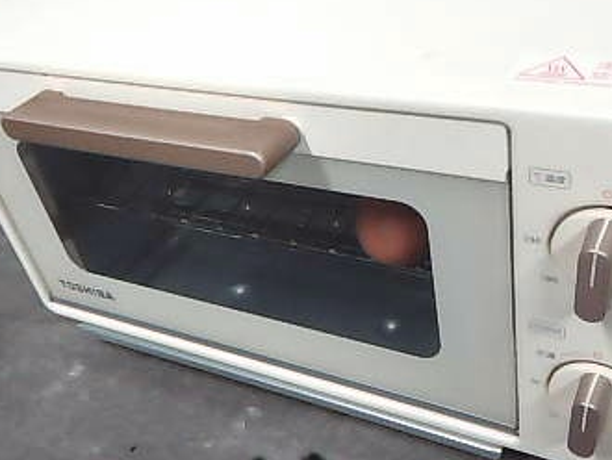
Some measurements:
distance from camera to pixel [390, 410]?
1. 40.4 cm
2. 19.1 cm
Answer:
1. 40.4 cm
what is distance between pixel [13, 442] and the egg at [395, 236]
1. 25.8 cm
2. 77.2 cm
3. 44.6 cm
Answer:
1. 25.8 cm
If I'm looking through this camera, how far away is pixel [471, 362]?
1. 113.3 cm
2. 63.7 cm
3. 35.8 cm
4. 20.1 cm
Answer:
3. 35.8 cm
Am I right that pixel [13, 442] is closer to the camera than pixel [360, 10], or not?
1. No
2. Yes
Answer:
1. No
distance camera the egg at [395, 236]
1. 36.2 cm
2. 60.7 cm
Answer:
1. 36.2 cm
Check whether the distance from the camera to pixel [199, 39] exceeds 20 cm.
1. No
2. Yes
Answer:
2. Yes
